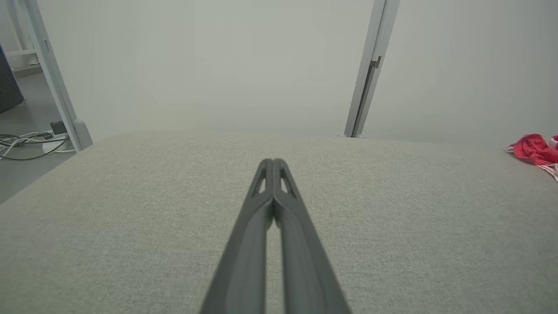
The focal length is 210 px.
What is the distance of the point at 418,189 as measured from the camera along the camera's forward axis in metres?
0.292

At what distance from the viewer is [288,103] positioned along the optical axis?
0.721m

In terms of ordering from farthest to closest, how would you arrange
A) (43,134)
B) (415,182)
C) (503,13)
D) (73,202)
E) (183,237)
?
(43,134) → (503,13) → (415,182) → (73,202) → (183,237)

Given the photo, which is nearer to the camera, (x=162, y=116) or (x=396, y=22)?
(x=396, y=22)

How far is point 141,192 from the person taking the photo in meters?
0.269

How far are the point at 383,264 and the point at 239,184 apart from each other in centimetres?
18.6

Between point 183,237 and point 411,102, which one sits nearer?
point 183,237

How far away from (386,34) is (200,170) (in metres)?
0.629

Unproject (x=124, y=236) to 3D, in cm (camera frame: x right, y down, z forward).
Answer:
(-15.5, 9.0, 21.2)

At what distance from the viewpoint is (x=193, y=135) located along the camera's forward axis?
1.410 feet

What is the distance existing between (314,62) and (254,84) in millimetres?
198

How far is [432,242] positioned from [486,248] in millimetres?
58

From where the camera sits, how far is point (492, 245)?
217mm

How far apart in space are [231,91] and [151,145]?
37.6 centimetres

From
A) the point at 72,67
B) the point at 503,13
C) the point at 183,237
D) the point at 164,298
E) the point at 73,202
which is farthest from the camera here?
the point at 72,67

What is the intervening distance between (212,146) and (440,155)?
0.417m

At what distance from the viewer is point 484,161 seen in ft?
1.226

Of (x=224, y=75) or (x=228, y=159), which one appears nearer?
(x=228, y=159)

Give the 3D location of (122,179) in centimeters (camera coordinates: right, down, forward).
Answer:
(-21.6, 4.5, 29.5)

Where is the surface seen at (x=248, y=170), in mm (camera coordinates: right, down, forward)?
(-43, 34, 317)

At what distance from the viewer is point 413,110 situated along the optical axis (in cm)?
71.8

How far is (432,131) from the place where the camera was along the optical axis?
75.2 centimetres

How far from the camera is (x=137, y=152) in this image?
0.367 m
